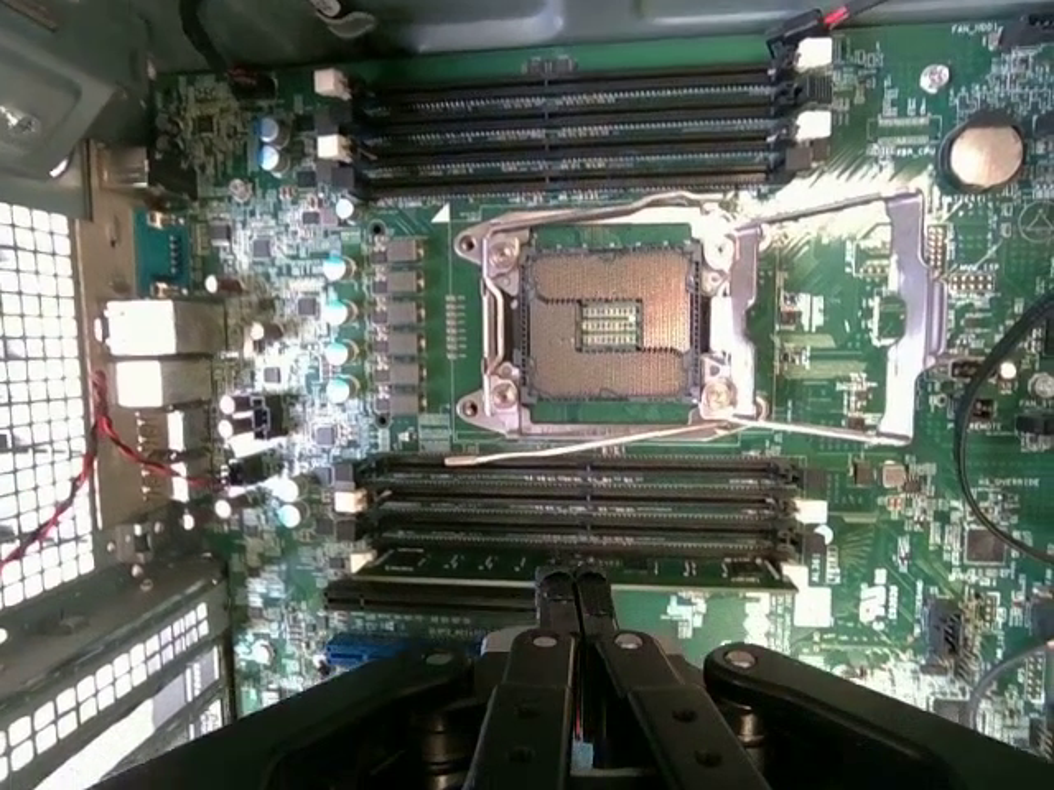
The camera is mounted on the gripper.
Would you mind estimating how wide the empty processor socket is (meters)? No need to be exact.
0.06 meters.

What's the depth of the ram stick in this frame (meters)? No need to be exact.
0.21 meters.

